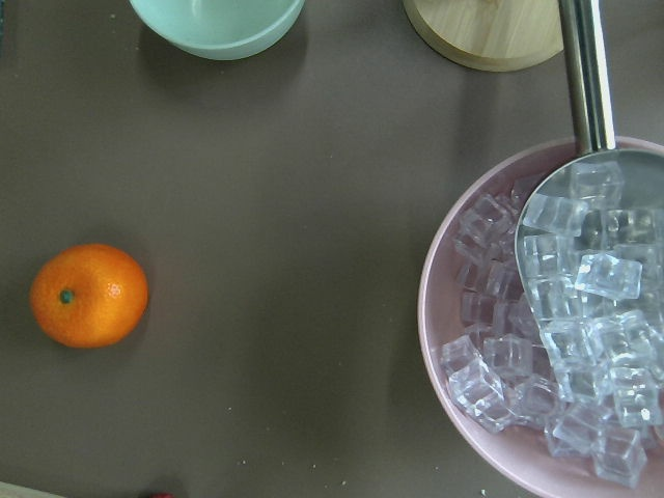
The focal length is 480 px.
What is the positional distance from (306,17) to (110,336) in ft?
0.935

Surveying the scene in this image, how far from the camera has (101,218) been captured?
1.234 ft

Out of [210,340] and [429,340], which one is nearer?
[429,340]

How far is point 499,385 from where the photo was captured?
290 millimetres

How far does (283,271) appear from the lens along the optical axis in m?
0.365

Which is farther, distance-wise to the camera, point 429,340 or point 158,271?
point 158,271

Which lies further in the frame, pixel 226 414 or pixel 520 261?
pixel 226 414

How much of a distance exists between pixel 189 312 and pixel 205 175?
0.351 feet

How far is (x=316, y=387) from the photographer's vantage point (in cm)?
35.5

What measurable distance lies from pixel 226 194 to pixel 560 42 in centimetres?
28.1

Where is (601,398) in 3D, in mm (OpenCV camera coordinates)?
(148, 84, 264)

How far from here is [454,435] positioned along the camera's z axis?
347 mm

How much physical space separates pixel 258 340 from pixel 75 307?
126 mm

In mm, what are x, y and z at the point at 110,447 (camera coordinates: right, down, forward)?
(-166, 150, 358)

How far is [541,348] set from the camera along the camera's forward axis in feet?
0.958

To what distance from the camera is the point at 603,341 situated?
0.851 feet

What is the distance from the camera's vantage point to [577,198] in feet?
0.886
